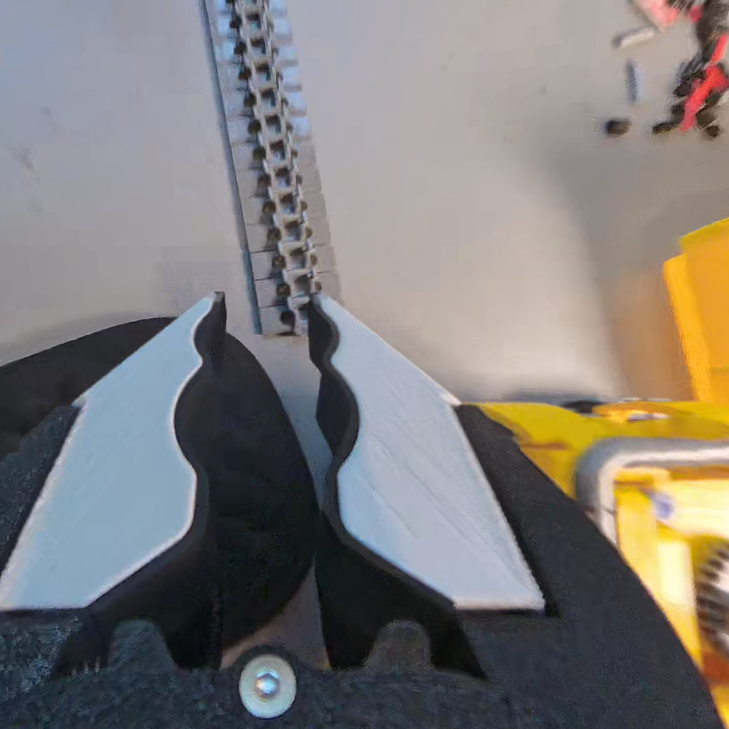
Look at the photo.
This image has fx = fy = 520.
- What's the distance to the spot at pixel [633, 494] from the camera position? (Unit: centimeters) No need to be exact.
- approx. 13 centimeters
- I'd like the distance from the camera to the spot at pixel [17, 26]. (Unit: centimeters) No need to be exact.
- approx. 19 centimeters
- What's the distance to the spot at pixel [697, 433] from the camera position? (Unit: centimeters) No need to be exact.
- approx. 16 centimeters
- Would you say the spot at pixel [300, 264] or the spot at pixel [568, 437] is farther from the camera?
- the spot at pixel [300, 264]
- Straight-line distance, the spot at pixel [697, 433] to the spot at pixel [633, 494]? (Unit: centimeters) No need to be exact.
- approx. 4 centimeters
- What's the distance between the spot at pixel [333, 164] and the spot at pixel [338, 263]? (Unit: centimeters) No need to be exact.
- approx. 5 centimeters
